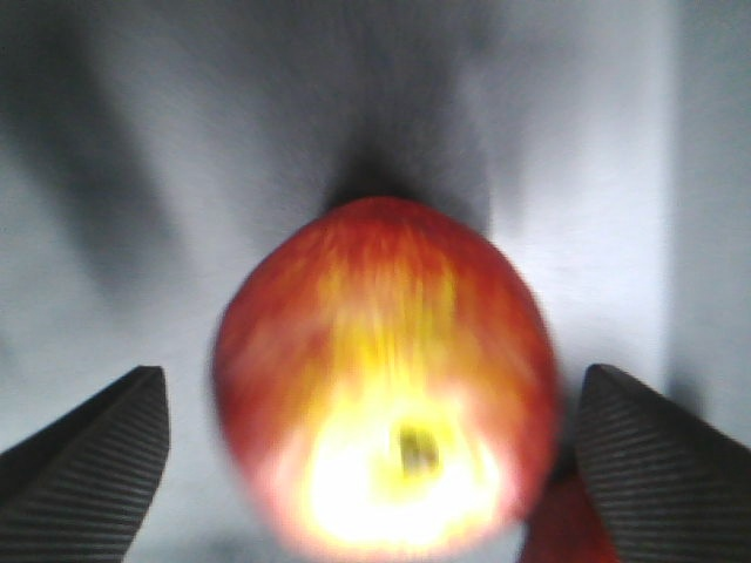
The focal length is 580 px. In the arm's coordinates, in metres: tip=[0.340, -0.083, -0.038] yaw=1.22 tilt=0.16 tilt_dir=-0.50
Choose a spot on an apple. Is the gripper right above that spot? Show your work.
Apple: pixel (388, 353)
Spot straight below the gripper: (375, 411)
Offset right in the image ≈ 0.002 m
Offset up in the image ≈ 0.025 m
Image right, in the arm's axes = (cos(yaw), sin(yaw)) = (cos(1.22), sin(1.22)) = (0.344, 0.939)
Image up, in the arm's axes = (-sin(yaw), cos(yaw)) = (-0.939, 0.344)
Move = offset right × image right + offset up × image up = 0.002 × (0.344, 0.939) + 0.025 × (-0.939, 0.344) = (-0.023, 0.010) m
Target = tip + move = (0.340, -0.083) + (-0.023, 0.010) = (0.317, -0.073) m
Distance to move = √((-0.023)² + 0.010²) = 0.025 m
Lined up (within 0.02 m)? 0.025 ≥ 0.02, so no
